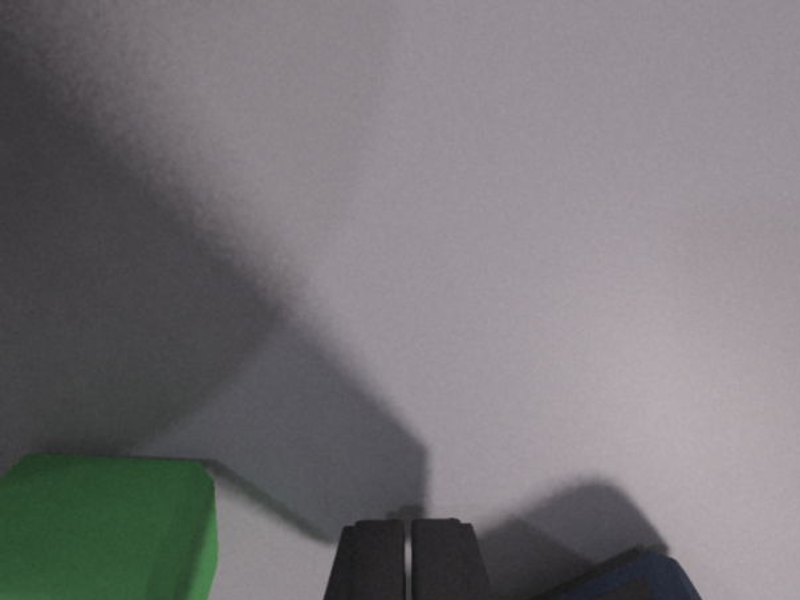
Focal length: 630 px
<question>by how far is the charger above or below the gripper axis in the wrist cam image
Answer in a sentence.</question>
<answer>Move 0.019 m up.</answer>
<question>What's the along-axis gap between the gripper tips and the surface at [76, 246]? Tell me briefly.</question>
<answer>Something like 0.007 m.</answer>
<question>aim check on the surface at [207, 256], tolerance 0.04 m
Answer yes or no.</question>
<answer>No</answer>
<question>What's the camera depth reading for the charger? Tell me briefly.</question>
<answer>Close to 0.082 m.</answer>
